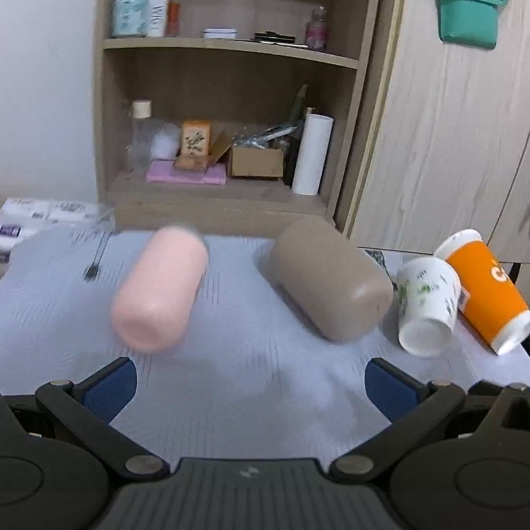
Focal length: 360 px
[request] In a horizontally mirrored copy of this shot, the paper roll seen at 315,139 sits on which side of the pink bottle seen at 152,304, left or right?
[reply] left
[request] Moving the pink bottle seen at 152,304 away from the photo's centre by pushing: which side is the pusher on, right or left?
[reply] right
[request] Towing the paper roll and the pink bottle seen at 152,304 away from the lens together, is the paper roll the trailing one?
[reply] no
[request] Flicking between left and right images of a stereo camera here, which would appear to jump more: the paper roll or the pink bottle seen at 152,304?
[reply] the pink bottle
